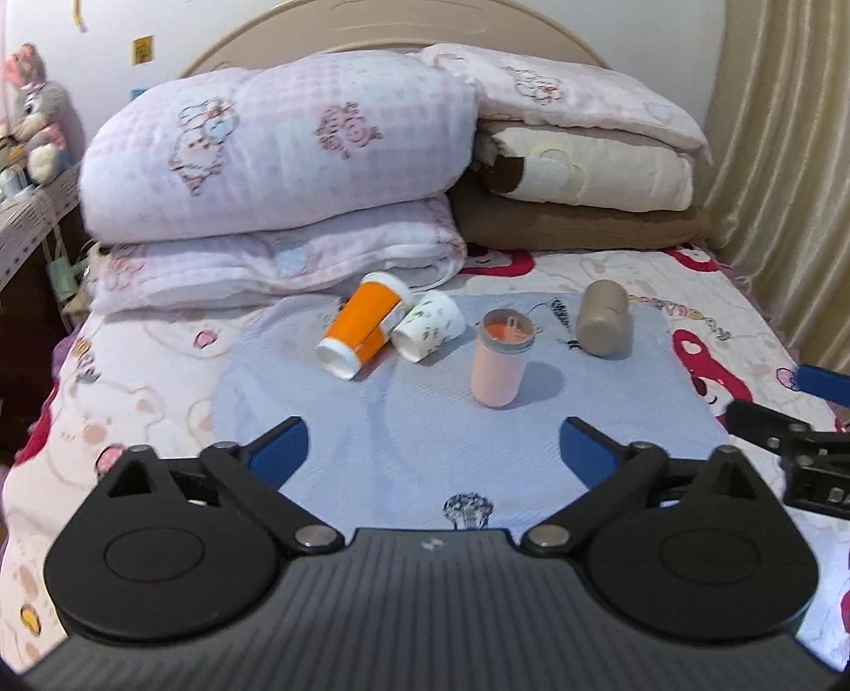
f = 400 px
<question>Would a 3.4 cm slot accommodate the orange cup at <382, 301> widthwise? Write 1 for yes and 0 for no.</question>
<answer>0</answer>
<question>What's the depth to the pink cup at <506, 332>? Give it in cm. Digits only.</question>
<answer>42.4</answer>
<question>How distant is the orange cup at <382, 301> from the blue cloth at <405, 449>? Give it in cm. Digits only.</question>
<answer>19.5</answer>
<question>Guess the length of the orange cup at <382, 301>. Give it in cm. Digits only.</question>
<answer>15.5</answer>
